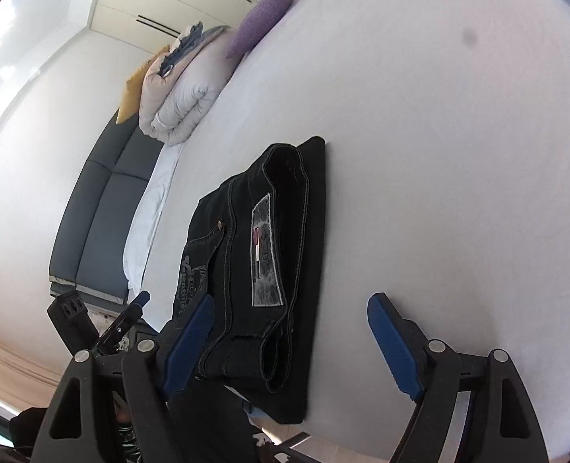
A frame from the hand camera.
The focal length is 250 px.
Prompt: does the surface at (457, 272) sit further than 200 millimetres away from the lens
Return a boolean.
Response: False

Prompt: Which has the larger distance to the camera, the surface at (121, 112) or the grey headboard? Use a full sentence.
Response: Between the grey headboard and the surface at (121, 112), the one that lies farther from the camera is the grey headboard.

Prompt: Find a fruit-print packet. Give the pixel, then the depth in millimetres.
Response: This image doesn't seem to have a fruit-print packet in it.

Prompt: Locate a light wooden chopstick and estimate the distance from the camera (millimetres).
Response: No light wooden chopstick in view, so I can't say.

